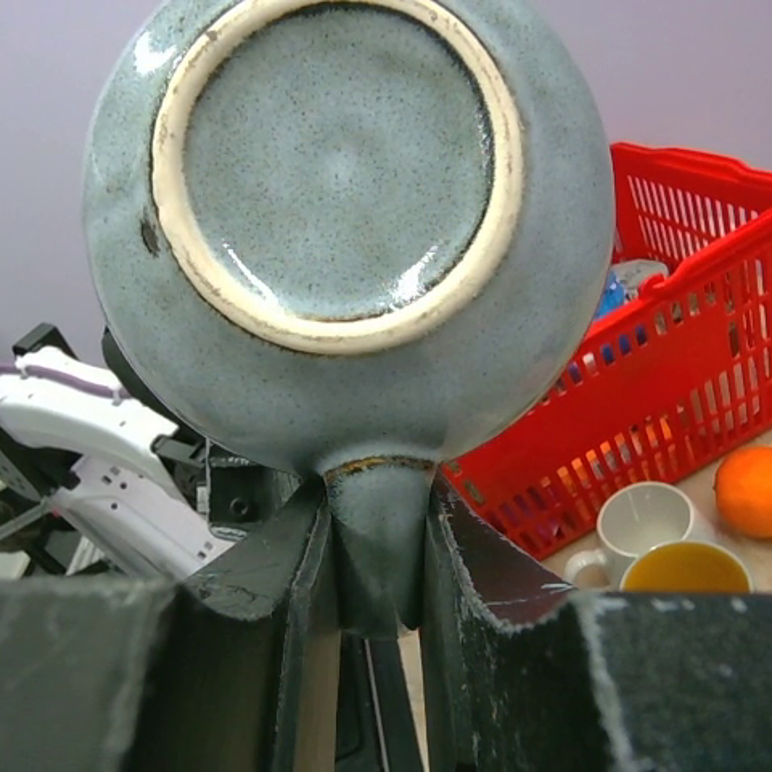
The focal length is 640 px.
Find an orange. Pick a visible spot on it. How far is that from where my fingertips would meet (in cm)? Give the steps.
Where the fingertips would meet: at (381, 471), depth: about 14.9 cm
Orange: at (763, 486), depth: about 51.1 cm
Ahead = object depth - fingertip depth = 51.1 - 14.9 = 36.2 cm
Right of the fingertips: about 30.7 cm
Down from the fingertips: about 5.6 cm
Straight-line distance = sqrt(ahead^2 + right^2 + down^2) = sqrt(36.2^2 + 30.7^2 + 5.6^2) = 47.8 cm
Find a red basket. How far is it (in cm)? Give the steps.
Pixel: (684, 373)
Edges: (564, 546), (760, 171)
Size in pixels = sqrt((760 - 564)^2 + (546 - 171)^2) = 423 px
Real size: about 38.0 cm
Depth = focal length * real size / size in pixels = 640 * 38.0 / 423 = 57.5 cm
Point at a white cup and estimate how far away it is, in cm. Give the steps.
Pixel: (648, 515)
Edges: (570, 559), (692, 505)
Size in pixels = sqrt((692 - 570)^2 + (559 - 505)^2) = 133 px
Real size: about 10.8 cm
Depth = focal length * real size / size in pixels = 640 * 10.8 / 133 = 52.0 cm
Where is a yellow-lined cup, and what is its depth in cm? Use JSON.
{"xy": [676, 566], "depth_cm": 46.2}
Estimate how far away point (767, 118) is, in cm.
75.3
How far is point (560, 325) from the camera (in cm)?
9.7
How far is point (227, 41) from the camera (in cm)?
8.4
